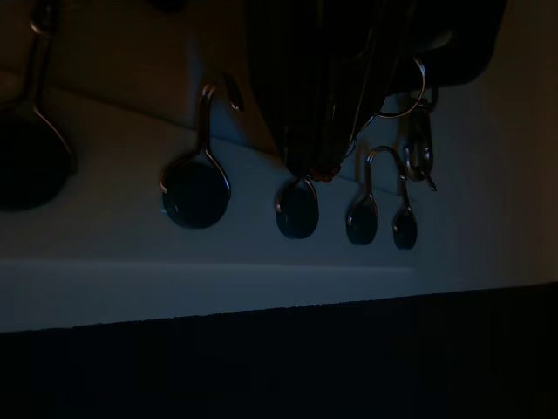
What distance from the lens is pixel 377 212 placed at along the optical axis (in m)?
0.168

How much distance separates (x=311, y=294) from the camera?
0.481ft

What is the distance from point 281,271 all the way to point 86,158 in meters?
0.078

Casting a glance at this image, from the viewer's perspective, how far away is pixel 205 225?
0.108 m

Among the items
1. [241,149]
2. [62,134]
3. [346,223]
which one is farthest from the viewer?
[346,223]

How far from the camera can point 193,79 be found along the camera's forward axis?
100mm

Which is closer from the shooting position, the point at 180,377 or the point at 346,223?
the point at 180,377

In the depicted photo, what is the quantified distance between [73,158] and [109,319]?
1.86 inches

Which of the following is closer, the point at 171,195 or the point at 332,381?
the point at 171,195

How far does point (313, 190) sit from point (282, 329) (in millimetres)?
57

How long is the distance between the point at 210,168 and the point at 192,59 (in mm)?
31

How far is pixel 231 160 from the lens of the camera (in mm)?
111

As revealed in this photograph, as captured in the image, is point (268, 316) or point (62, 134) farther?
point (268, 316)

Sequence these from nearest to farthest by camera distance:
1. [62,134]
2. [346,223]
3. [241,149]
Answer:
[62,134]
[241,149]
[346,223]

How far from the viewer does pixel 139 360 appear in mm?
106

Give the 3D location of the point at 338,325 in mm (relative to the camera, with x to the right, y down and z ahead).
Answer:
(29, 51, 159)

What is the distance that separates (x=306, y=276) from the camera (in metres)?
0.143

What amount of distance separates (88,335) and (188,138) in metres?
0.063

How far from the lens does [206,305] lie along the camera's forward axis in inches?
4.57

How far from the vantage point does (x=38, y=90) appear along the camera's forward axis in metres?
0.077

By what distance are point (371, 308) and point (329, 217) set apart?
0.060 m

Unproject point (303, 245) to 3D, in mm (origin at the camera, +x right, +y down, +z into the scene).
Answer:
(11, 12, 140)

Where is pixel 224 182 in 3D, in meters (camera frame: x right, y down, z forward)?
(-0.017, -0.011, 0.110)
